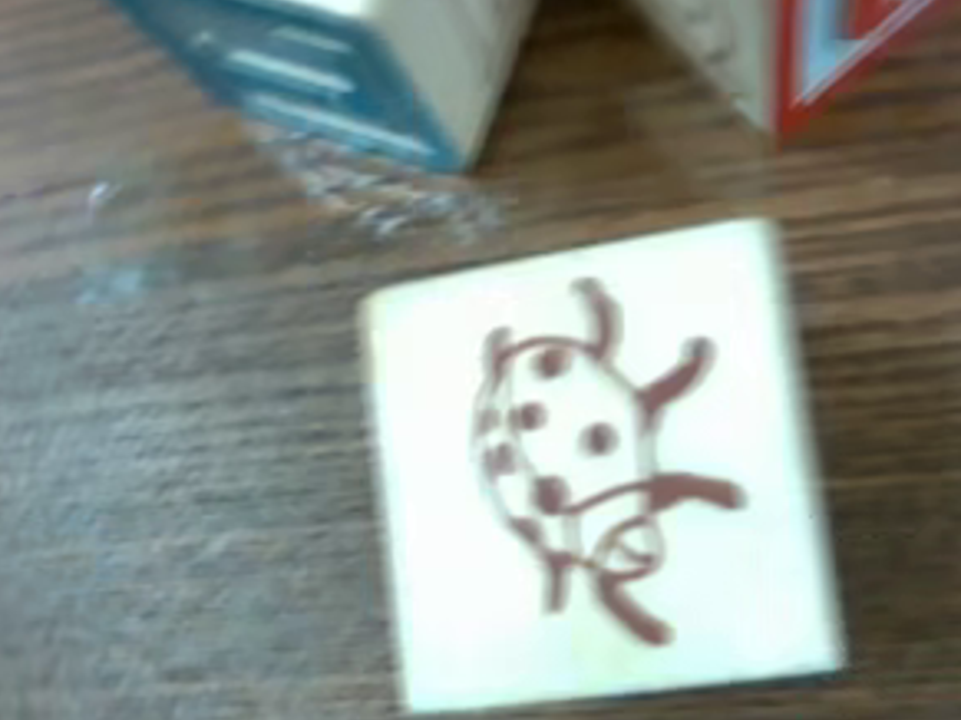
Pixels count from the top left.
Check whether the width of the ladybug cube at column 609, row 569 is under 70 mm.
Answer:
Yes
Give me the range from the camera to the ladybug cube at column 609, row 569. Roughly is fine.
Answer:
70 mm.
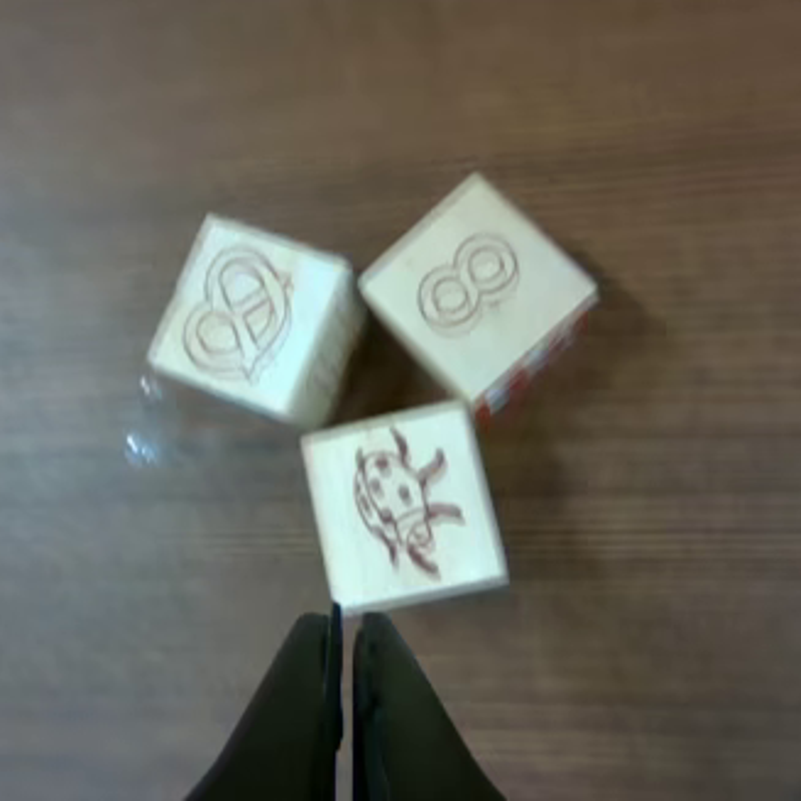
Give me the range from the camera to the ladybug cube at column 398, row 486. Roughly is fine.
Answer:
134 mm.
